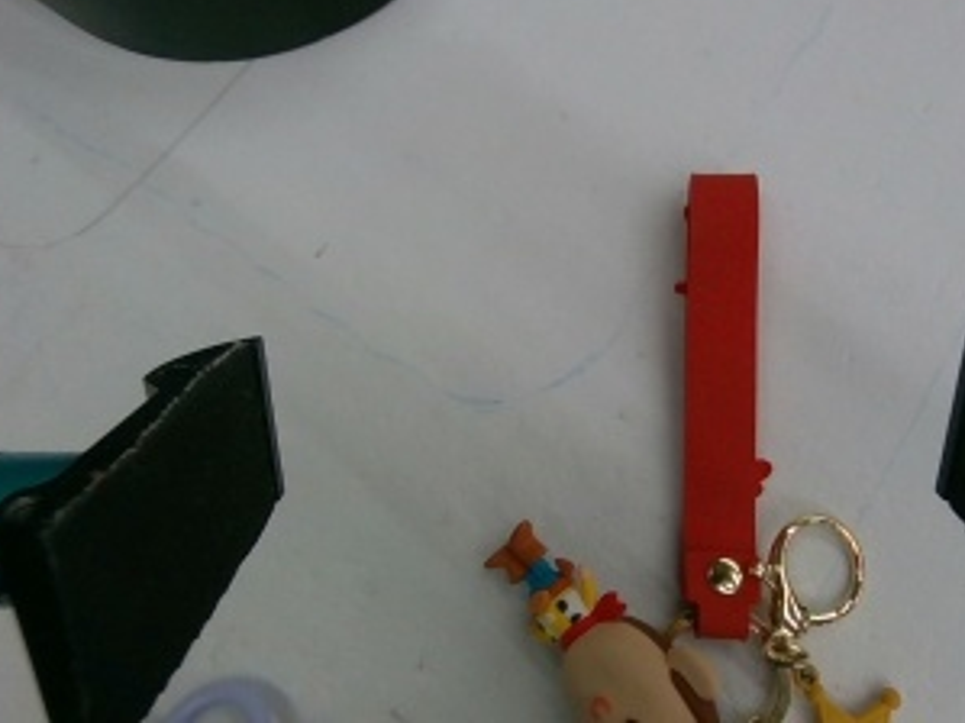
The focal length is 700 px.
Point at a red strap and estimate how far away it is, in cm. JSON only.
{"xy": [724, 472], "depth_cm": 15.9}
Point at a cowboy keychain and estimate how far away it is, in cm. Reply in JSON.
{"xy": [640, 679], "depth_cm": 13.3}
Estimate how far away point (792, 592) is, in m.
0.156
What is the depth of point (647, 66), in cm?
19.7
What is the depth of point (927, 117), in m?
0.190
